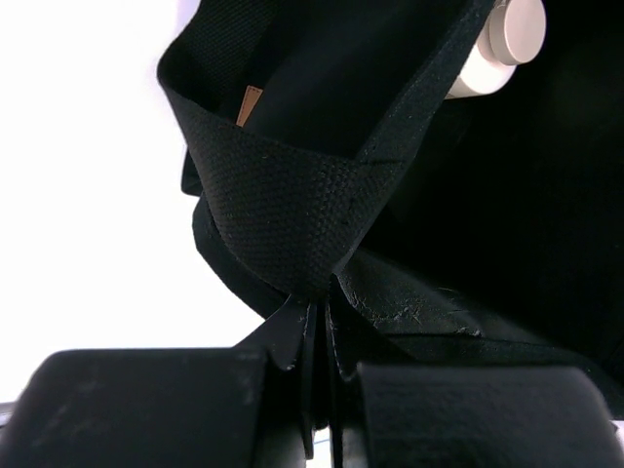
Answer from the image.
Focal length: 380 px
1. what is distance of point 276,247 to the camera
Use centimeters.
10.0 cm
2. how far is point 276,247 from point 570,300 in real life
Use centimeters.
21.8 cm
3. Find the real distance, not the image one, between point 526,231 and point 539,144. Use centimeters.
6.4 cm
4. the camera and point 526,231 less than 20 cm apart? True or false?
false
